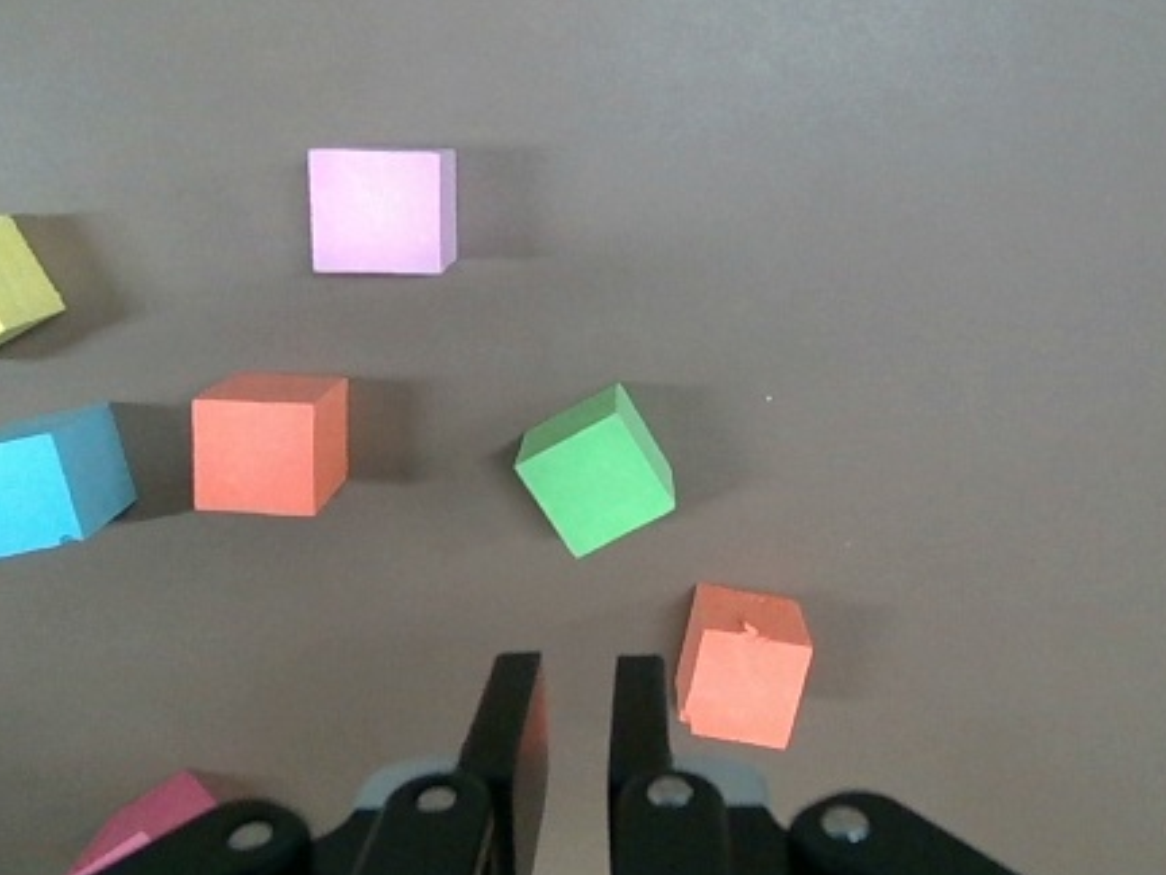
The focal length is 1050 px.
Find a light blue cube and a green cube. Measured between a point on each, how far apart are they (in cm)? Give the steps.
Light blue cube: at (44, 482), depth ≈ 52.4 cm
Green cube: at (592, 463), depth ≈ 52.8 cm
Offset across the image ≈ 27.7 cm
Depth offset = 52.8 - 52.4 = 0.4 cm
Distance = √(offset across the image² + depth offset²) = √(27.7² + 0.4²) = 27.7 cm
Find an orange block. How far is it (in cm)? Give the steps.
Position in the image: (746, 638)
Edge pixels: (730, 738), (759, 592)
Span in the image = √((759 - 730)² + (738 - 592)²) = 149 px
Real span ≈ 8.0 cm
Distance from the camera = focal length × real span / span in the image = 1050 × 8.0 / 149 = 56.4 cm
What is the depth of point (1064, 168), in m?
0.56
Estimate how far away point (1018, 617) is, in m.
0.61
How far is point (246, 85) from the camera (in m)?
0.55
